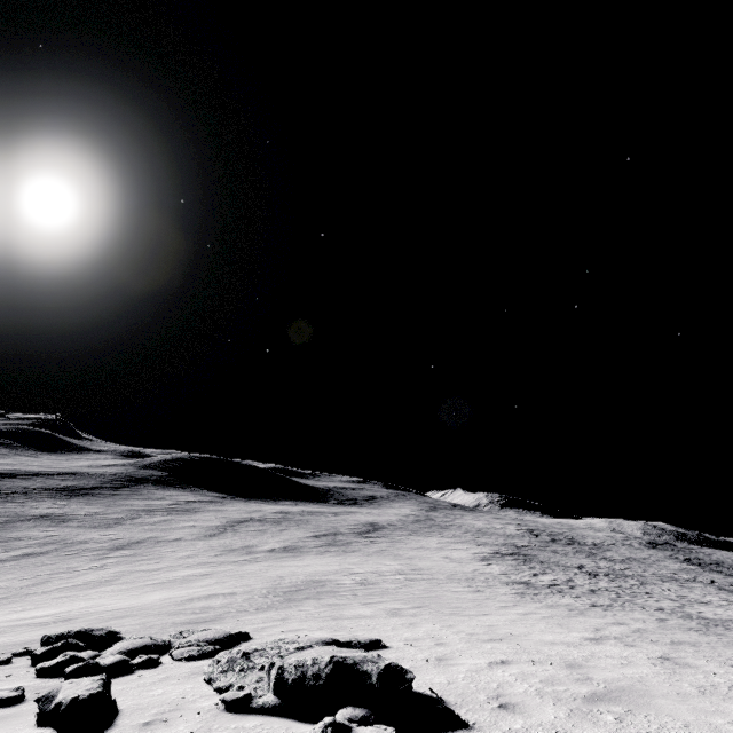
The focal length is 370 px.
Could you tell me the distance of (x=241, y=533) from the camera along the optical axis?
43562 millimetres

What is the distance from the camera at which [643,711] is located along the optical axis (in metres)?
4.14

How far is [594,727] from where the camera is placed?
371 cm

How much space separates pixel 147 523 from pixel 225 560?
24807 mm

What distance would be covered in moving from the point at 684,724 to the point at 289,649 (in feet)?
16.5

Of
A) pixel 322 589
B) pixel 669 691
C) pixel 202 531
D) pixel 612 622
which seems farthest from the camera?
pixel 202 531

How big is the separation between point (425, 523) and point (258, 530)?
2990 centimetres

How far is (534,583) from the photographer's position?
22.9m

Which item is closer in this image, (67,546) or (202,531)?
(67,546)

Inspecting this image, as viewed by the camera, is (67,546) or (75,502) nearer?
(67,546)

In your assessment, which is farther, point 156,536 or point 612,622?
point 156,536

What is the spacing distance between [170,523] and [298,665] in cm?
5244

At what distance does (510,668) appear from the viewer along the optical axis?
5949mm

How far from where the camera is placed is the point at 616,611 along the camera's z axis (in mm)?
13992

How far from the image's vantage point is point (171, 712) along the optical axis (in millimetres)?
4602

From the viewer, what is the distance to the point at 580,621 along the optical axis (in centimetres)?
1106

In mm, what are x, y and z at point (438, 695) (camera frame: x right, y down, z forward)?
(943, 4338, 4828)

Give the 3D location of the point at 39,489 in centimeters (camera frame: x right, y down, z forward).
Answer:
(-5696, 2145, 6384)

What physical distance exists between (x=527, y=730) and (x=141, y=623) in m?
13.6

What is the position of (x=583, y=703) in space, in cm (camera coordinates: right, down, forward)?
(259, 402, 437)

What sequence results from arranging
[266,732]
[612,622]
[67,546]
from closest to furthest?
[266,732] → [612,622] → [67,546]

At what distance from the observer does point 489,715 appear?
4.13 metres

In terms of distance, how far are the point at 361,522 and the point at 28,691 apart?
55.0 metres
